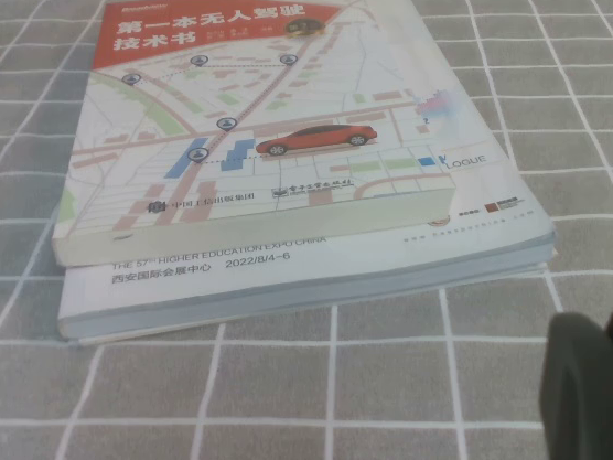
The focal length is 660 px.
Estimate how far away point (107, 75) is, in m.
0.378
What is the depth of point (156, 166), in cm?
31.3
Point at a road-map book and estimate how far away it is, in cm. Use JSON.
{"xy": [264, 136], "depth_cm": 33.1}
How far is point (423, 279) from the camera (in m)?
0.293
